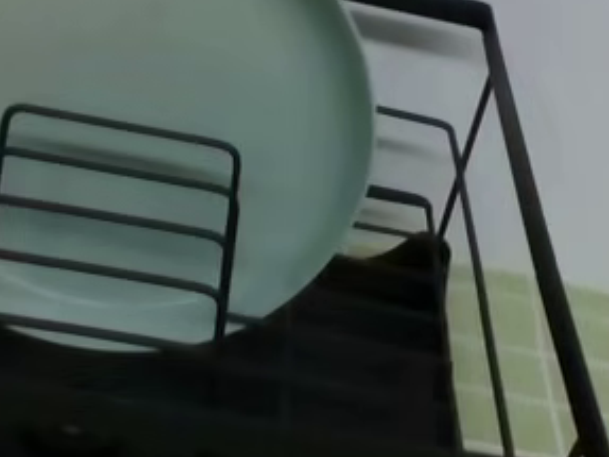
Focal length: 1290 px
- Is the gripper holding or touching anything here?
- Nothing that can be seen; no gripper is clearly visible.
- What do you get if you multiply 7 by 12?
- 84
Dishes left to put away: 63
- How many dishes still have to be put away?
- There are 63 dishes left to put away.
- How far does point x=24, y=438 lie from the point of view of this shot? (in inches)
- Depth: 19.4in.
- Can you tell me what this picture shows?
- A pale green plate stands in a dark wire rack, with a white wall and light green tiles behind it.
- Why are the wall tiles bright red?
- They aren't red; they're light green.
